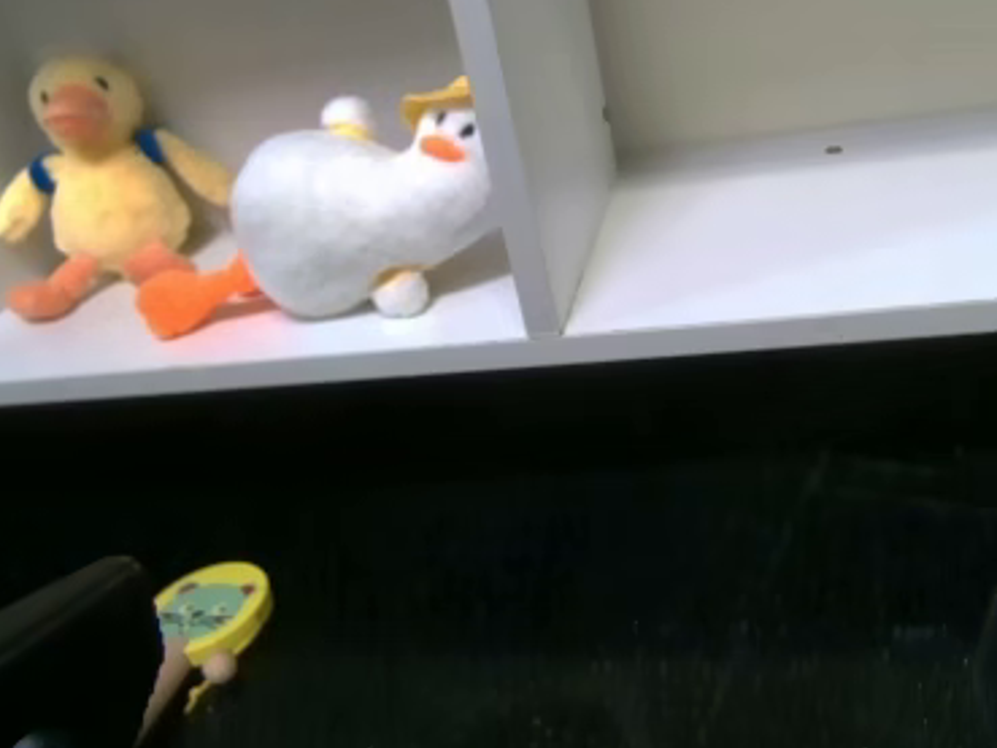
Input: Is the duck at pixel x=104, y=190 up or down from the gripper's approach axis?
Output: In gripper coordinates, the vertical direction toward the duck at pixel x=104, y=190 is down.
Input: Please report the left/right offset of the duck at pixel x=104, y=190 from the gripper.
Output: 24.3 centimeters left to line up with the duck at pixel x=104, y=190.
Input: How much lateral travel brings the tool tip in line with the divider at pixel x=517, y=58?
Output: 2.7 centimeters left, more or less.
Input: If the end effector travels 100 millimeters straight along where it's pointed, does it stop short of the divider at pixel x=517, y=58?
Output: Yep.
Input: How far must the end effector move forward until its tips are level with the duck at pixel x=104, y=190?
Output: Approximately 33.6 centimeters.
